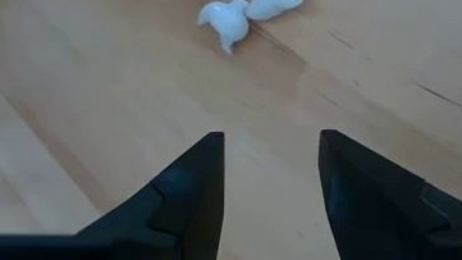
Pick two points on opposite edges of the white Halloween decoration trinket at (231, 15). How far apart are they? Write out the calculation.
Actual span ≈ 1.9 cm
Opposite edges: (216, 31), (246, 1)
Span in the image = √((246 − 216)² + (31 − 1)²) = 42 px
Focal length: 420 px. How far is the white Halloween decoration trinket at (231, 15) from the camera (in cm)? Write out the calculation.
Distance from the camera = focal length × actual span ÷ span in the image = 420 × 1.9 ÷ 42 = 19.0 cm
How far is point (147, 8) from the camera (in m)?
0.23
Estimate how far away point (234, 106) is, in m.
0.19
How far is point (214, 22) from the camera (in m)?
0.19
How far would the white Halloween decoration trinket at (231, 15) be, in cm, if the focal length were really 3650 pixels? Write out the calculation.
Distance from the camera = focal length × actual span ÷ span in the image = 3650 × 1.9 ÷ 42 = 165.1 cm
